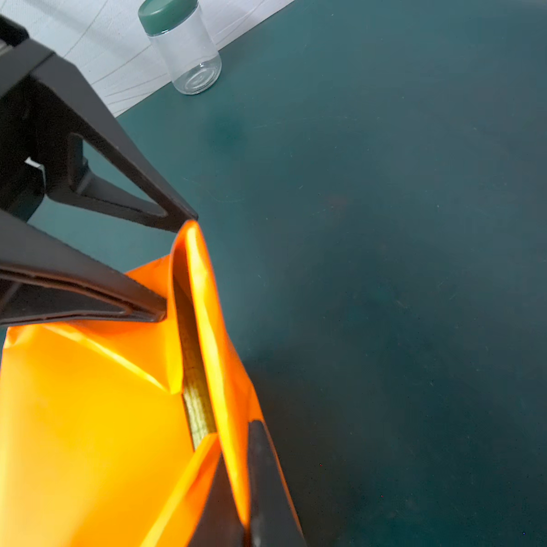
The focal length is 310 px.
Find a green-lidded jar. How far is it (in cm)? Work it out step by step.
Position in the image: (171, 19)
Endpoints: (159, 51), (207, 31)
Apparent size = √((207 − 159)² + (51 − 31)²) = 52 px
Actual size ≈ 7.3 cm
Distance = focal length × actual size / apparent size = 310 × 7.3 / 52 = 43.5 cm
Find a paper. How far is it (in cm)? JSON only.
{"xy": [95, 33], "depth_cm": 48.9}
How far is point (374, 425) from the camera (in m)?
0.19
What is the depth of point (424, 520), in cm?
16.3
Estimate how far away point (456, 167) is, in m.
0.26
